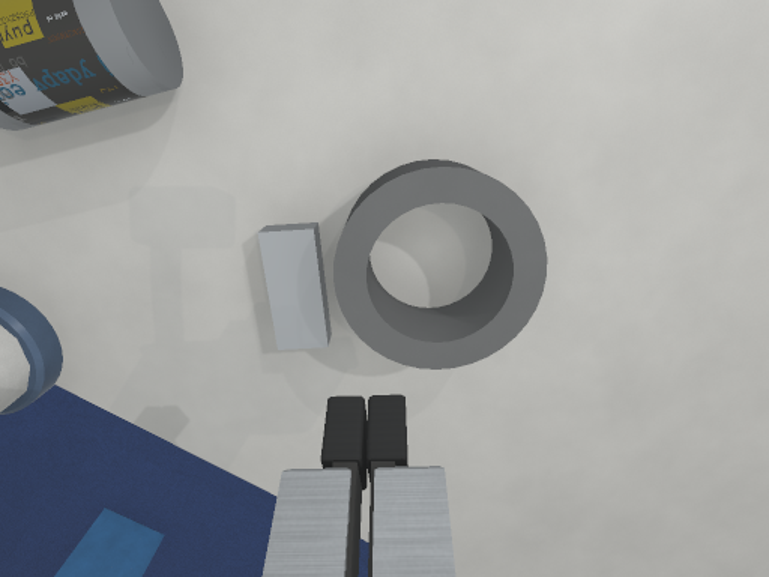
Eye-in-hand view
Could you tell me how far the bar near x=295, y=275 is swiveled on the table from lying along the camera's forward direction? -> around 4°
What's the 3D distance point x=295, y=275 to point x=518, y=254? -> around 12.6 cm
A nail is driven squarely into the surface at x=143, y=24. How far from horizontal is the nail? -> around 0°
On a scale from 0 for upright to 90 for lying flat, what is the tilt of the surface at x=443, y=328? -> around 0°
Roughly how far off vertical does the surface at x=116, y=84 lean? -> around 32°
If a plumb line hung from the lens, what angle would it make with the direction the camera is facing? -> around 21°
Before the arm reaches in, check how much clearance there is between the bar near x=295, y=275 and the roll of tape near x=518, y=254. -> around 1.2 cm
